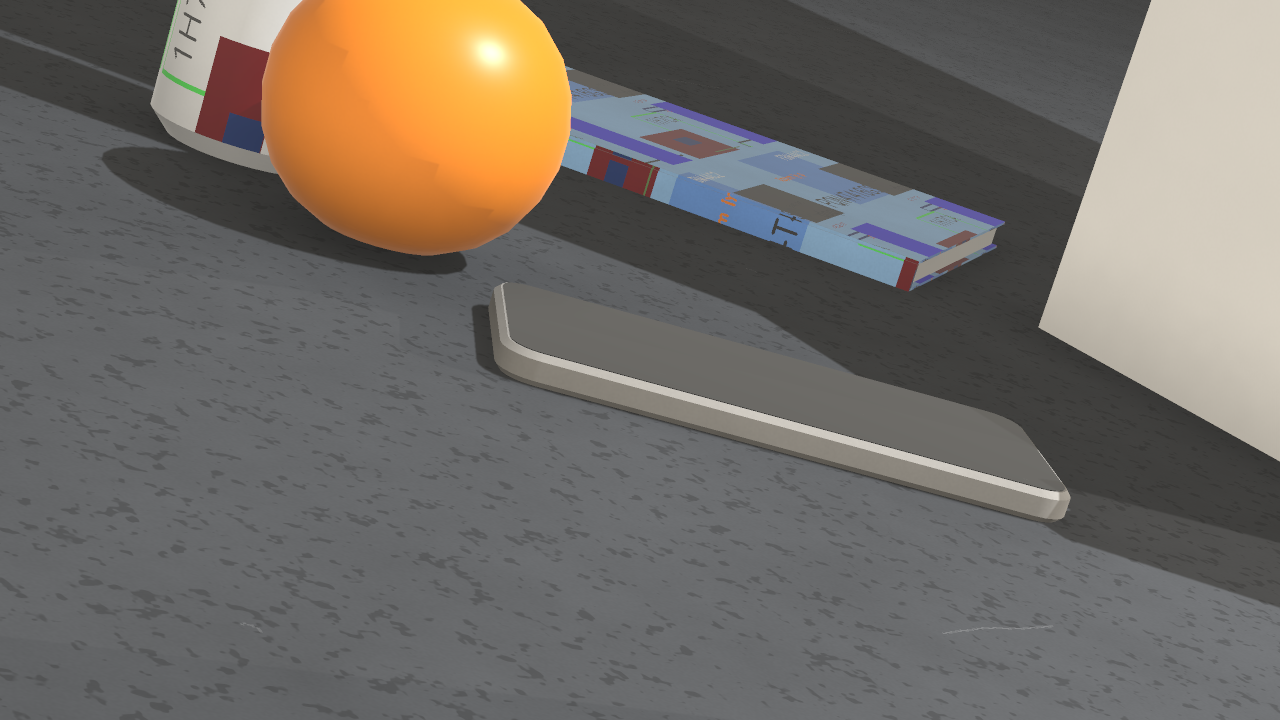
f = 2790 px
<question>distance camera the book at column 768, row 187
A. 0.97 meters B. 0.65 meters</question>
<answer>A</answer>
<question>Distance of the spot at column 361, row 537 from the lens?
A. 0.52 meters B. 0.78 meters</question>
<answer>A</answer>
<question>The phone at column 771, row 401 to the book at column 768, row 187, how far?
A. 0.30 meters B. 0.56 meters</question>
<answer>A</answer>
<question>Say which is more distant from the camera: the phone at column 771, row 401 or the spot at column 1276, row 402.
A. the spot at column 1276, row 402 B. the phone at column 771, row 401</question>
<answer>A</answer>
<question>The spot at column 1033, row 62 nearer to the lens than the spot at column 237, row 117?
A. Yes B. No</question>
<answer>B</answer>
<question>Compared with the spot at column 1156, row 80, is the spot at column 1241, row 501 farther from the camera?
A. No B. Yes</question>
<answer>A</answer>
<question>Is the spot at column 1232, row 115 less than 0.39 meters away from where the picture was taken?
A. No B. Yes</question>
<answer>A</answer>
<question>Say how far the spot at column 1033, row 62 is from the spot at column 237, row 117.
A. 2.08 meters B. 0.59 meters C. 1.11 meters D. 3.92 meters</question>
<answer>C</answer>
